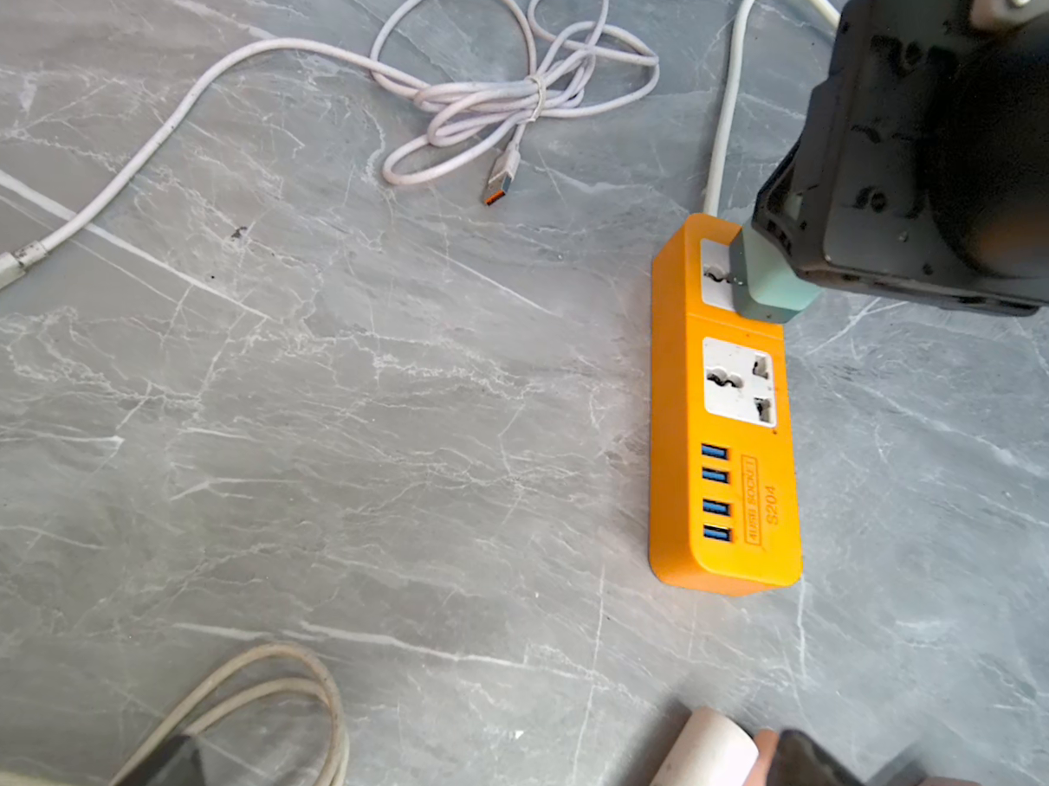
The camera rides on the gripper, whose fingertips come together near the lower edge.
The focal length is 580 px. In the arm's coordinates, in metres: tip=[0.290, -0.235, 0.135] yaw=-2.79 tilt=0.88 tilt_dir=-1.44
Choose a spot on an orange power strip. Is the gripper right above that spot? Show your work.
Orange power strip: pixel (720, 501)
Where the gripper would land: (403, 722)
Error right in the image ≈ 0.114 m
Error up in the image ≈ 0.073 m
Image right, in the arm's axes = (cos(yaw), sin(yaw)) = (cos(-2.79), sin(-2.79)) = (-0.939, -0.344)
Image up, in the arm's axes = (-sin(yaw), cos(yaw)) = (0.344, -0.939)
Move = error right × image right + error up × image up = 0.114 × (-0.939, -0.344) + 0.073 × (0.344, -0.939) = (-0.082, -0.108) m
Target = tip + move = (0.290, -0.235) + (-0.082, -0.108) = (0.208, -0.343) m
Length of the move = √((-0.082)² + (-0.108)²) = 0.136 m
Lined up (within 0.02 m)? 0.136 ≥ 0.02, so no
